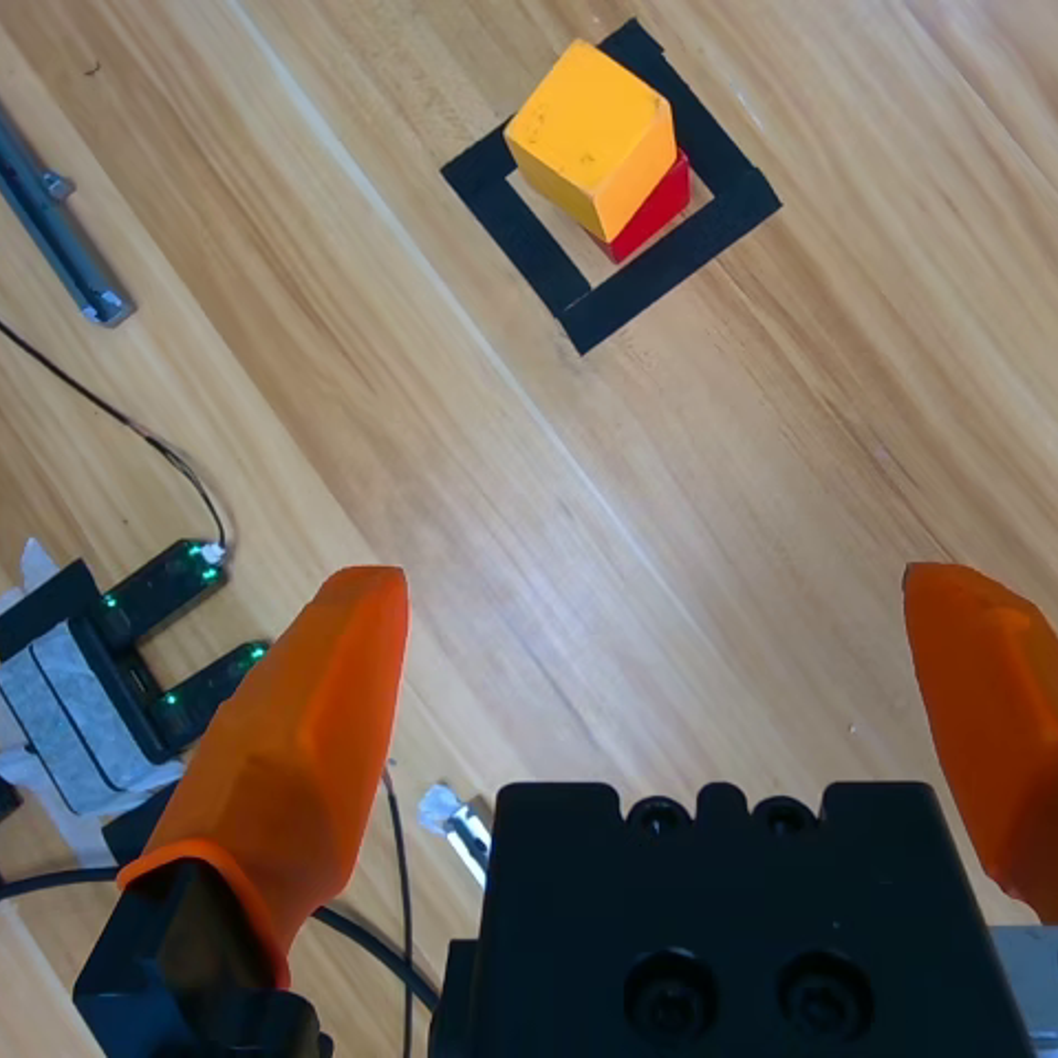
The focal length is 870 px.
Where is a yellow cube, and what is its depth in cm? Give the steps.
Pixel: (591, 142)
Edge pixels: (535, 93), (655, 187)
Size in the image = √((655 - 535)² + (187 - 93)²) = 152 px
Real size ≈ 5.1 cm
Distance from the camera = focal length × real size / size in the image = 870 × 5.1 / 152 = 29.2 cm
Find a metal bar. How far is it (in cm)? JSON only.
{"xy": [38, 192], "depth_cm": 36.7}
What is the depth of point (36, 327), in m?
0.380
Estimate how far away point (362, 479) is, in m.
0.365
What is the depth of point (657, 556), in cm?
35.2
